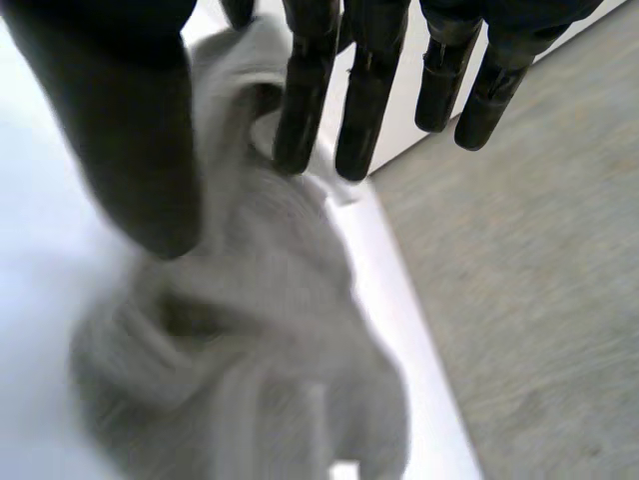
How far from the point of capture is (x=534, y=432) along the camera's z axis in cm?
54.7

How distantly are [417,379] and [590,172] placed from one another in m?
0.455

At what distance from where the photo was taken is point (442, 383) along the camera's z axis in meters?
0.634

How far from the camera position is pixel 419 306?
2.438 feet

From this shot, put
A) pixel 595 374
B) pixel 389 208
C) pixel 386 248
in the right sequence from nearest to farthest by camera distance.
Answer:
1. pixel 595 374
2. pixel 386 248
3. pixel 389 208

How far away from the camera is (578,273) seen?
60.1 centimetres

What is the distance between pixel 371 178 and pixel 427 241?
0.255 m

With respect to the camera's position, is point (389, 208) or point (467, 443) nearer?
point (467, 443)

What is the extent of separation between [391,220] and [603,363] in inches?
18.31

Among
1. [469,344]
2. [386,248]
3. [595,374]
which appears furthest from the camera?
[386,248]

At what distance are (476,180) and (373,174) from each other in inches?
10.50

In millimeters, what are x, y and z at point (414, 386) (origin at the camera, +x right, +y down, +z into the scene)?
(135, 205, 537)

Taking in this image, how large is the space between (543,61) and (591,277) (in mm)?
488

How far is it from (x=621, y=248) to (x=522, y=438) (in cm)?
31.4

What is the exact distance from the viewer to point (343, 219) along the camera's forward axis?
0.635m

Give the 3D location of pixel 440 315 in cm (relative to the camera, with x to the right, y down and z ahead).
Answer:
(22.6, 14.2, 71.0)

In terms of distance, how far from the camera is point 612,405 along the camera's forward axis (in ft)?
1.665

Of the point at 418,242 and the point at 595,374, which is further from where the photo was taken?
the point at 418,242

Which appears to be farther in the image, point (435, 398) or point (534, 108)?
point (534, 108)

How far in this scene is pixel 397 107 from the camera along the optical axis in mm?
848

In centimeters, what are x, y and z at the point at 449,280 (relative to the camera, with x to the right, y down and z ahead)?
(24.8, 8.1, 73.0)

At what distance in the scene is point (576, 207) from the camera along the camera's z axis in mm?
646

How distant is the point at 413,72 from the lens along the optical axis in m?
0.802
